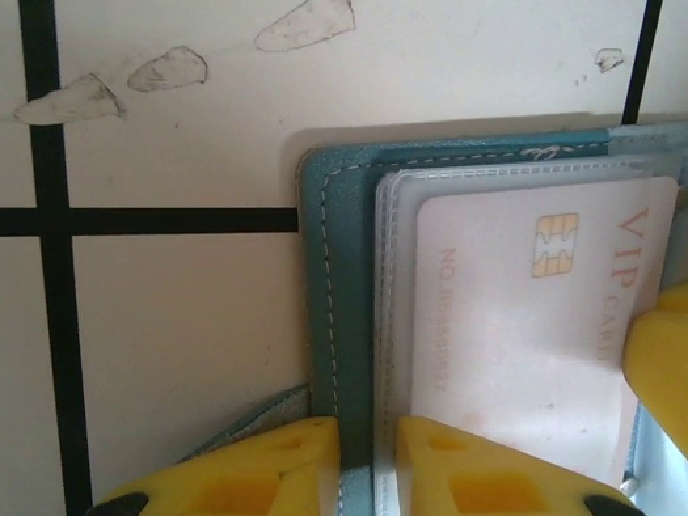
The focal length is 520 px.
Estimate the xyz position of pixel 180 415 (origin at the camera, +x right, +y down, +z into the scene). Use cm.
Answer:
(-2.7, 2.6, 8.6)

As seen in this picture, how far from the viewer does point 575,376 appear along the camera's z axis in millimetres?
103

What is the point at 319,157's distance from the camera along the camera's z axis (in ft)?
0.257

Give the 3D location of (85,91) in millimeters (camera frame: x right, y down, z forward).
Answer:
(-34, -22, 68)

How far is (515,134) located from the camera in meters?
0.090

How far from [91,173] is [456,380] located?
2.70 inches

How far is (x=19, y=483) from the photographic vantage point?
8.1 centimetres

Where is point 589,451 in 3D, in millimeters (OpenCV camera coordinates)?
(54, 42, 111)

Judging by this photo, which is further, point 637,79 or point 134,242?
point 637,79

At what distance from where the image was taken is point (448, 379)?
0.093 m

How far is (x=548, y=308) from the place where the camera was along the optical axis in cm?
9.6

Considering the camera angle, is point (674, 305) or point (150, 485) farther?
point (674, 305)

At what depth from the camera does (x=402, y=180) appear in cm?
8.0

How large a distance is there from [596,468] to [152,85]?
11.7cm

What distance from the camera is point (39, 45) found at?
0.213 feet

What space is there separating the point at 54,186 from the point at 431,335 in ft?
0.203

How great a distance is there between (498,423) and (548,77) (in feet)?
0.214

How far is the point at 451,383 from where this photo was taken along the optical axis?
94 mm

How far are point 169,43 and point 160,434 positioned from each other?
0.198 feet

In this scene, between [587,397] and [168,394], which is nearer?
[168,394]
